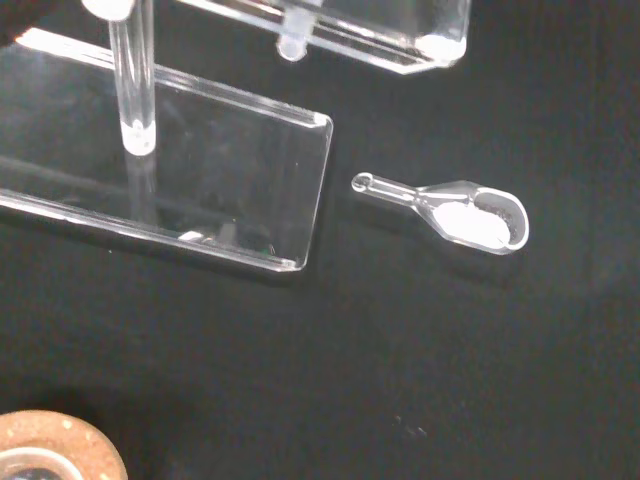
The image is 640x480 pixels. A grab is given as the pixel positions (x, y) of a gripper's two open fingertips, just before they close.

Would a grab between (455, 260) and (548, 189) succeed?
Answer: No

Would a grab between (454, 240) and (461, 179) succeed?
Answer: Yes

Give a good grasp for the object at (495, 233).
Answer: [[458, 258], [487, 168]]

